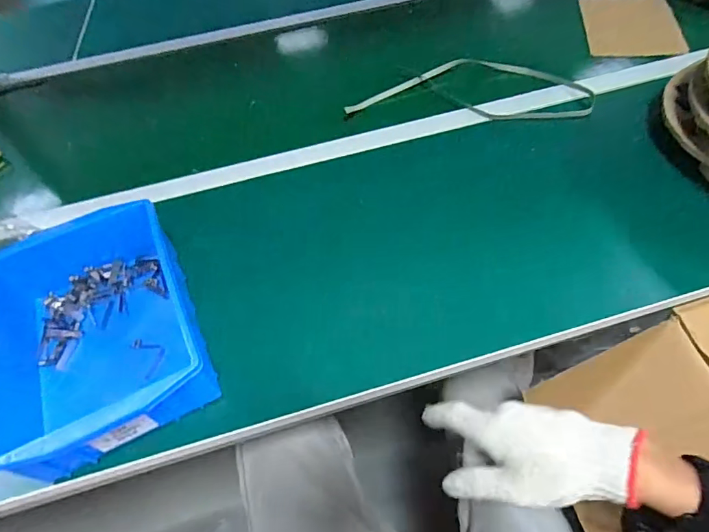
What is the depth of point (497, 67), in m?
0.730
